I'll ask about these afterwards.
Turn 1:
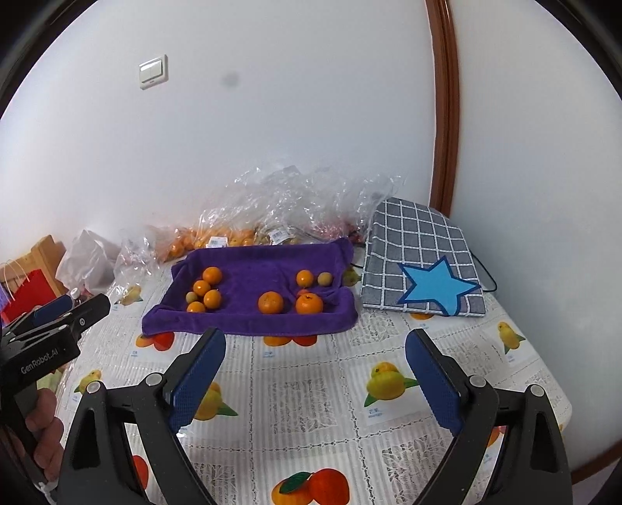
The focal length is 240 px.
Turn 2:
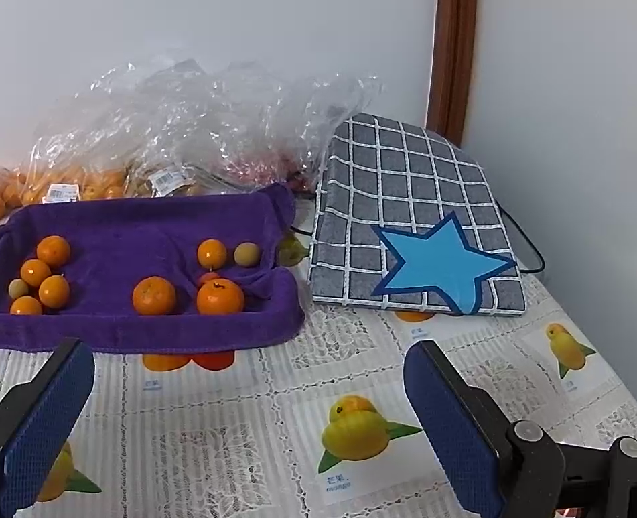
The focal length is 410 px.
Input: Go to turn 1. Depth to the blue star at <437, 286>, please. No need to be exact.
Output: 0.40 m.
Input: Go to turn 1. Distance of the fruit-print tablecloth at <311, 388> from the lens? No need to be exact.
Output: 0.28 m.
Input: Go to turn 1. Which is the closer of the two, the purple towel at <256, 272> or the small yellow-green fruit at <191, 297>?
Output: The small yellow-green fruit.
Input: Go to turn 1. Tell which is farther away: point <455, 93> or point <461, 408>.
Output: Point <455, 93>.
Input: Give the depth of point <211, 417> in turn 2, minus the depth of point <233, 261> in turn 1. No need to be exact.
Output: -0.21 m.
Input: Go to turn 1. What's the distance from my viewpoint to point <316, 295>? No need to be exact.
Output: 0.41 m.
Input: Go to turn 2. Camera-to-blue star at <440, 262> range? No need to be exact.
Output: 0.44 m.
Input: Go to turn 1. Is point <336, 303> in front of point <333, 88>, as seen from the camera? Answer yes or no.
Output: Yes.
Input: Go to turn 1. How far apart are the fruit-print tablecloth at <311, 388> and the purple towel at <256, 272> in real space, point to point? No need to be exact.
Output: 0.28 m.
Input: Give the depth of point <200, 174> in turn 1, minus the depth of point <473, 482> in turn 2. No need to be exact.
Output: 0.50 m.
